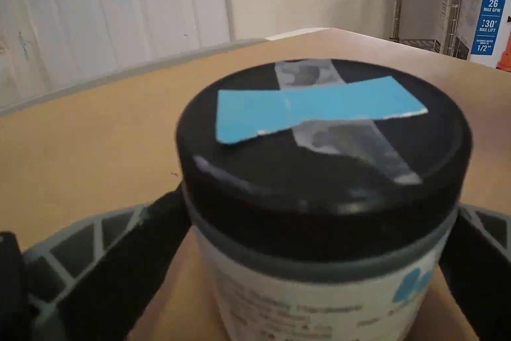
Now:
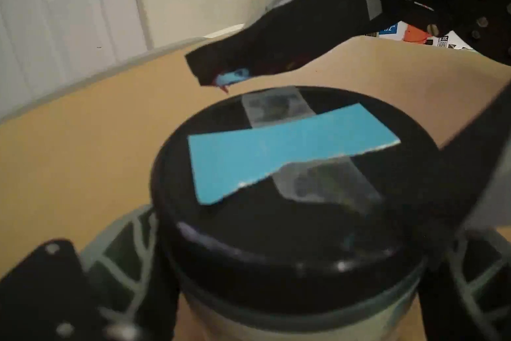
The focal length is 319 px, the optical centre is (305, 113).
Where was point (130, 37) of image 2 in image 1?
[215, 28]
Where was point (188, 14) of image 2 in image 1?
[272, 12]
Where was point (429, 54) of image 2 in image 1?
out of view
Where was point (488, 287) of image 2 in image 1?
on the gripper
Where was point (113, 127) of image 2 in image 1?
[130, 128]
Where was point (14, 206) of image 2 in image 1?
[1, 199]
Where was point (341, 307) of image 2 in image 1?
on the gripper
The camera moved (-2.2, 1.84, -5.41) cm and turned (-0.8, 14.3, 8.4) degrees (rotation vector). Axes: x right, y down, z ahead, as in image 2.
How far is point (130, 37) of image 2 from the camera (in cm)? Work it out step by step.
Same point in image 1: (215, 28)
Lens distortion: too large to triangulate
Depth ≈ 104.2 cm
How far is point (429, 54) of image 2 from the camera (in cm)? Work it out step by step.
Same point in image 1: out of view, so can't triangulate
Depth ≈ 37.7 cm
